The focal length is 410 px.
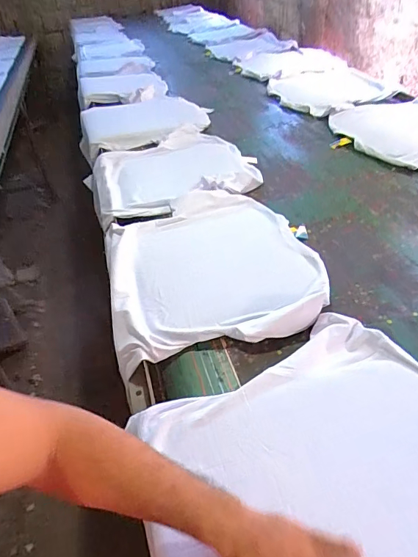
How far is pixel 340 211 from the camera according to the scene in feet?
3.509

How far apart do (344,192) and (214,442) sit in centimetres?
80.9

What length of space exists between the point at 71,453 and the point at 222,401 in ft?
0.936

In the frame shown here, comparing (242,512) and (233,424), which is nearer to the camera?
(242,512)

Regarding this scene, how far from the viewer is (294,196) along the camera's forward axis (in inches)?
45.97

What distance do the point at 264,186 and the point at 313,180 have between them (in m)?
0.145

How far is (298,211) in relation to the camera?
1091mm

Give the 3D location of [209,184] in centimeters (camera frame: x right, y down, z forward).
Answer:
(0.0, -27.1, 117.4)

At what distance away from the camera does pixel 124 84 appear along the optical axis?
234.6 centimetres

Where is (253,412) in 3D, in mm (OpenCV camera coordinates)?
(68, 205, 623)

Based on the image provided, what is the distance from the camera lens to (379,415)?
60.8 cm

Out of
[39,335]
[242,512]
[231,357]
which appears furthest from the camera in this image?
[39,335]

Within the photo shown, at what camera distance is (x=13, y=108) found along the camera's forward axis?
2486 mm

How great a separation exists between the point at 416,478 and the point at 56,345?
1.811 meters

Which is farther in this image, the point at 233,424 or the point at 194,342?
the point at 194,342

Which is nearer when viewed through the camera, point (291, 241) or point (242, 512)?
point (242, 512)

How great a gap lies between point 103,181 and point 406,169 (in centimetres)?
94.7

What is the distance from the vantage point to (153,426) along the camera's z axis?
61.3 cm

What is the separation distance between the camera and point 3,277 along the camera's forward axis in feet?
7.379

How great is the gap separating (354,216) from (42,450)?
912 mm

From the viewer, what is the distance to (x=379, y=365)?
68.5 cm

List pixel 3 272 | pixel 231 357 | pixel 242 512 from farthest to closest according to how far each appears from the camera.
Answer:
pixel 3 272
pixel 231 357
pixel 242 512

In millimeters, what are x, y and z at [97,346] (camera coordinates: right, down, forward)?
(-553, 338, 2019)
